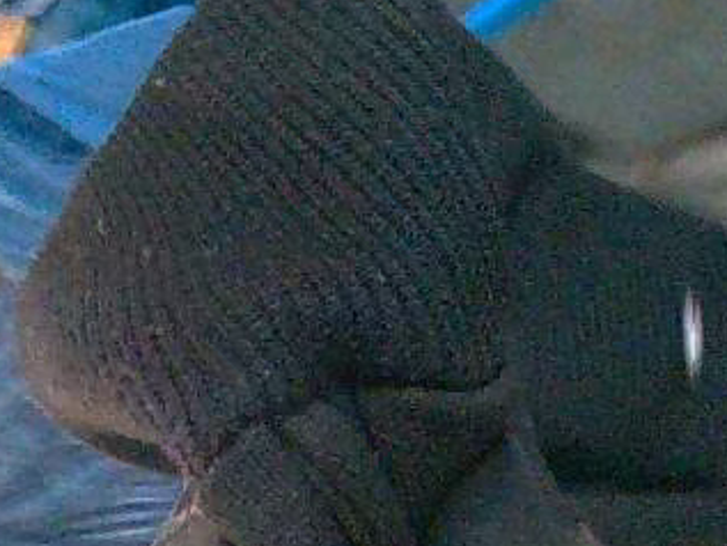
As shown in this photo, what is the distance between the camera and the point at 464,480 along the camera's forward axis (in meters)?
0.064

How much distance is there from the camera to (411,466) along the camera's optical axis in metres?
0.061

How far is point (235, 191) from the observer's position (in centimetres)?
6.4

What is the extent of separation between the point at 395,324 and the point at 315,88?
18 millimetres

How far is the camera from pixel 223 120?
0.067m

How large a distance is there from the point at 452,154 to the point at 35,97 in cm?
80.9

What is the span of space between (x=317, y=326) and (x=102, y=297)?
0.018 m

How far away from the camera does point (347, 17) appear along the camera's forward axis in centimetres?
6.8

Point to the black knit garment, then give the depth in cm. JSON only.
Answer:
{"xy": [303, 251], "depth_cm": 6.1}

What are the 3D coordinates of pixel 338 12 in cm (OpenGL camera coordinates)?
(-0.2, 1.9, -6.8)

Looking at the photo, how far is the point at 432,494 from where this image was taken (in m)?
0.062

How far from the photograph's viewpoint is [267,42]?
0.068 m

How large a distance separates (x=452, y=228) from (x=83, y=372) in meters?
0.030

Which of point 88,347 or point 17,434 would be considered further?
point 17,434

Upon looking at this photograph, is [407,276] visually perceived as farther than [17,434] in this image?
No

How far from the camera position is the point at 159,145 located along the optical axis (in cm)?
6.8

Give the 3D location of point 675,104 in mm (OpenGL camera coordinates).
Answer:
(312, 168, -977)
